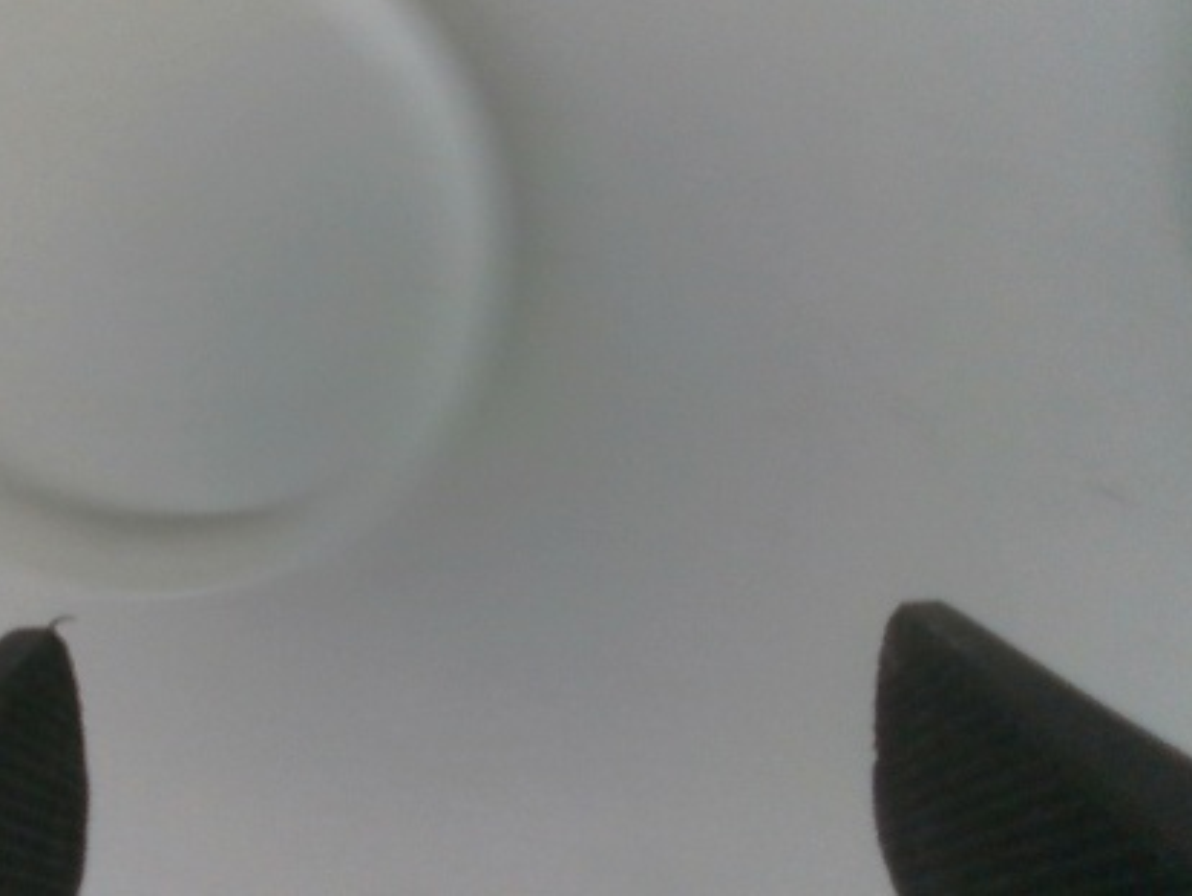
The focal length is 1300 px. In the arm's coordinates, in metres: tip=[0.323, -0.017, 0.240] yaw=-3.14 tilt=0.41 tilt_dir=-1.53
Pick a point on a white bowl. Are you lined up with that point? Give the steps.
White bowl: at (139, 223)
Spot straight below the gripper: (480, 517)
Gap right in the picture ≈ -0.086 m
Gap up in the picture ≈ 0.081 m
Picture right, in the arm's axes = (cos(yaw), sin(yaw)) = (cos(-3.14), sin(-3.14)) = (-1.000, -0.002)
Picture up, in the arm's axes = (-sin(yaw), cos(yaw)) = (0.002, -1.000)
Move = gap right · picture right + gap up · picture up = -0.086 · (-1.000, -0.002) + 0.081 · (0.002, -1.000) = (0.086, -0.081) m
Target = tip + move = (0.323, -0.017) + (0.086, -0.081) = (0.409, -0.098) m
Length of the move = √(0.086² + (-0.081)²) = 0.118 m
Lined up (within 0.02 m)? 0.118 ≥ 0.02, so no
